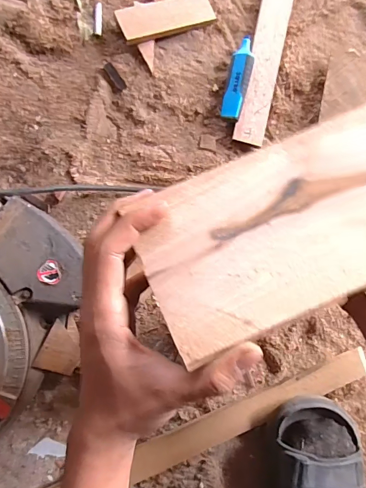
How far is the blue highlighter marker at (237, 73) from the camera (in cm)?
45.4
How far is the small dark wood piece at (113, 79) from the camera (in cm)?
44.2
